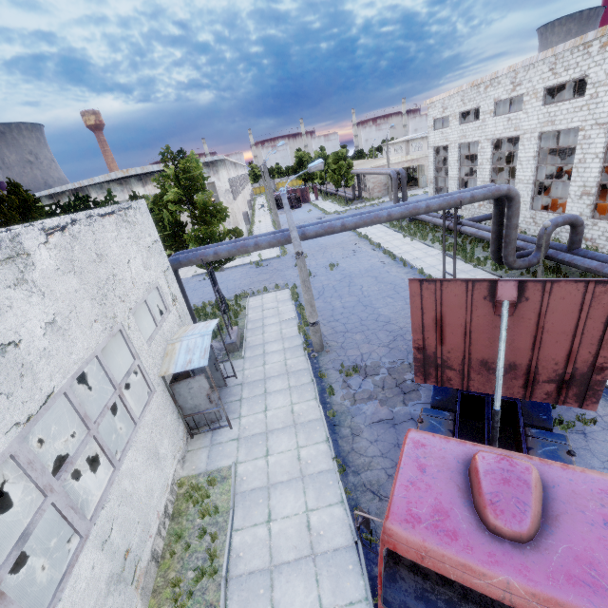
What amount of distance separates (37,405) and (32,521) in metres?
1.74

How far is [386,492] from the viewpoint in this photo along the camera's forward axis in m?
7.95

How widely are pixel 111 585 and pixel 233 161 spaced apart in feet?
144

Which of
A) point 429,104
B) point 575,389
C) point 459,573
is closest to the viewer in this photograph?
point 459,573

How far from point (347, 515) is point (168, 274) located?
10.6 meters

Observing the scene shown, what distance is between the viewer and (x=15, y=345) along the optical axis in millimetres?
5047

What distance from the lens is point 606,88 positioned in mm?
16047

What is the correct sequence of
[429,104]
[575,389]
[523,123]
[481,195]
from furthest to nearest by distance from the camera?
1. [429,104]
2. [523,123]
3. [481,195]
4. [575,389]

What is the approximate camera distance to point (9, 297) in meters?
5.14

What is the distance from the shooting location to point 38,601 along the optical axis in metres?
7.16

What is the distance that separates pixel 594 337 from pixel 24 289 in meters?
9.69

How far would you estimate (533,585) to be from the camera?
10.7 ft

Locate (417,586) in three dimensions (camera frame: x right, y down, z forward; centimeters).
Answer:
(159, 395, 425)

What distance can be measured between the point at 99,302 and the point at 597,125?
2529 cm

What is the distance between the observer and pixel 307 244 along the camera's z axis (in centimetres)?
3297

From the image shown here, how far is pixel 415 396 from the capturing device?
10.7 meters

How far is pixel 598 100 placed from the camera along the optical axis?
16500 millimetres

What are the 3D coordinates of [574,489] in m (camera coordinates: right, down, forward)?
(3.46, 2.38, 3.89)

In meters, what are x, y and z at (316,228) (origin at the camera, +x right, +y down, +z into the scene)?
(0.59, -3.46, 13.95)

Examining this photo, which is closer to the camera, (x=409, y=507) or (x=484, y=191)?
(x=409, y=507)

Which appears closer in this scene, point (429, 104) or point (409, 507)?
point (409, 507)

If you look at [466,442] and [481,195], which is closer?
[466,442]

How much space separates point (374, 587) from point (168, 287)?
11.2m
